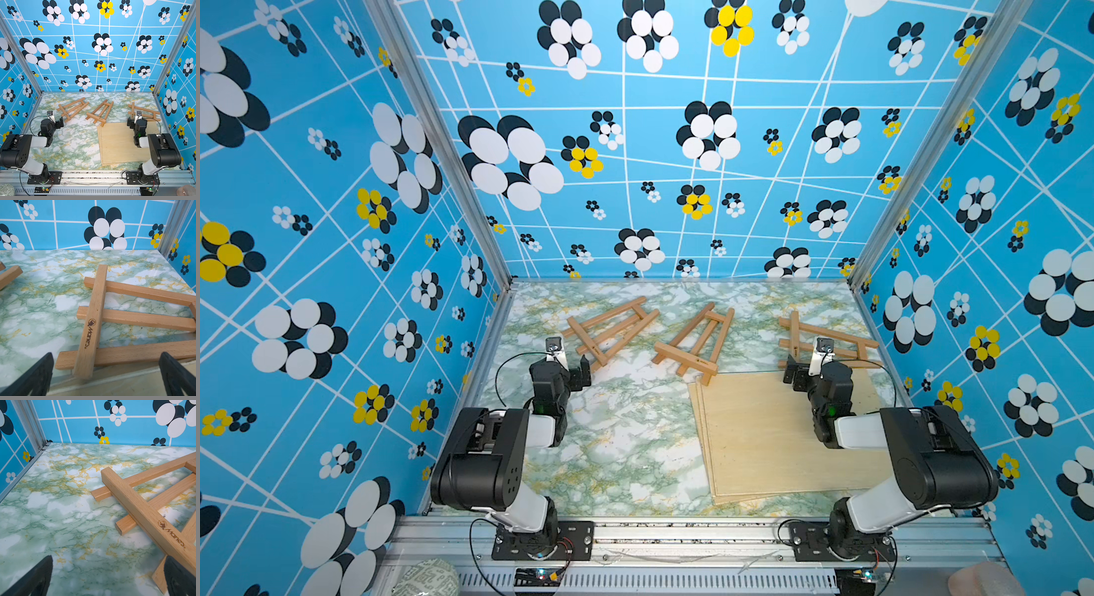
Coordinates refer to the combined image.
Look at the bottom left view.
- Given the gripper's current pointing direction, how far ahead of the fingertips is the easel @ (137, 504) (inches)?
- 3.3 inches
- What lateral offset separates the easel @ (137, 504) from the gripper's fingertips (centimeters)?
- Right by 4.6 centimeters
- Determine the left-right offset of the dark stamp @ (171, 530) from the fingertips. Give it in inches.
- Right by 3.2 inches
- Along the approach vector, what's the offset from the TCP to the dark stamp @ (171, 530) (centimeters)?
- 4.9 centimeters
